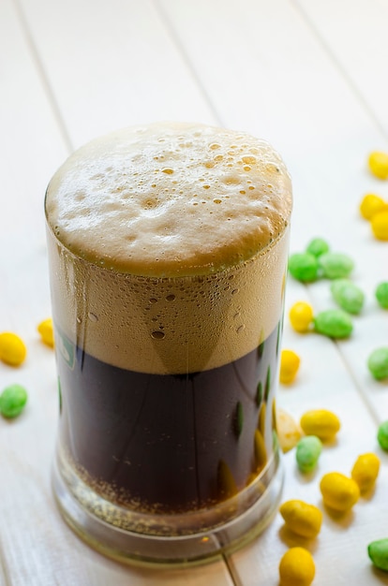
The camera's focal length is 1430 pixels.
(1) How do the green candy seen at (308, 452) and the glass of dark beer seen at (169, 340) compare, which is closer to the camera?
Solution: glass of dark beer
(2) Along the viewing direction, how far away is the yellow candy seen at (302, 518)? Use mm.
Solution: 530
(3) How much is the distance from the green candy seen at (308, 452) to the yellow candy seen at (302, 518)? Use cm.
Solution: 3
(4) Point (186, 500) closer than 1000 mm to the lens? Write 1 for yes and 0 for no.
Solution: 1
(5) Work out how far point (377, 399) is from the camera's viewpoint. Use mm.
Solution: 584
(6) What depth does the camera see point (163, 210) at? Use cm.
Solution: 47
